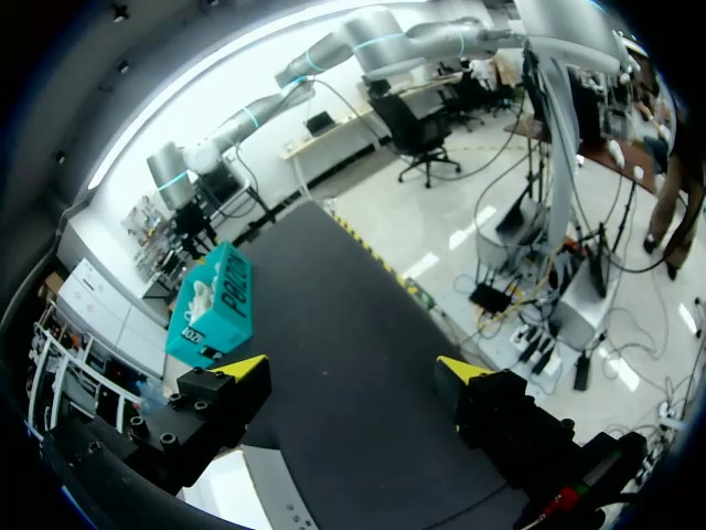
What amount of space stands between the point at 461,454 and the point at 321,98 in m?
3.584

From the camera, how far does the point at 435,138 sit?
1.733 metres

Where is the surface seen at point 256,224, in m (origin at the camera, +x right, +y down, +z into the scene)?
(-1.418, -0.677, 3.156)

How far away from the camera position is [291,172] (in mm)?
3007

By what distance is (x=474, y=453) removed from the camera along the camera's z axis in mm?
230

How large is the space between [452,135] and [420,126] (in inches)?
54.09

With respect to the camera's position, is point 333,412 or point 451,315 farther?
point 451,315

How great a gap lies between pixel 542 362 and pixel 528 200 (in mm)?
850

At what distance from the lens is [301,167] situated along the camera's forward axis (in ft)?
10.272

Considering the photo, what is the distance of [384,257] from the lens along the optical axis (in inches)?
67.33

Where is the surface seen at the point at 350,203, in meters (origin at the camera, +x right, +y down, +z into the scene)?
(-0.036, -0.738, 2.486)

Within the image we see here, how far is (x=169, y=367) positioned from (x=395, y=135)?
149.78 inches

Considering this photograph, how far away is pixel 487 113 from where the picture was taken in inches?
110.74

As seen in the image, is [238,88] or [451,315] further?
[238,88]

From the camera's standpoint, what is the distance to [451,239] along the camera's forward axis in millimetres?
1518

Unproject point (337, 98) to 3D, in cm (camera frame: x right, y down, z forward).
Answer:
(-23.4, -243.5, 264.1)

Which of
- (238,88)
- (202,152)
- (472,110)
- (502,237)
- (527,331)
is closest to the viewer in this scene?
(202,152)

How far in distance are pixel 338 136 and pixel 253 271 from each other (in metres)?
3.001

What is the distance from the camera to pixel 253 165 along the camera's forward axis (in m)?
2.732

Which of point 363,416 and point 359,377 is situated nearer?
point 363,416

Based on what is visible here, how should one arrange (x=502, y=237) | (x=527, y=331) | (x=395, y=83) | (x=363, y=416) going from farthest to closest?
(x=395, y=83) → (x=502, y=237) → (x=527, y=331) → (x=363, y=416)

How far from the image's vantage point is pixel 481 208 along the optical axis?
5.163 feet

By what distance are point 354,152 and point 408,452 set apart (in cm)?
371.3
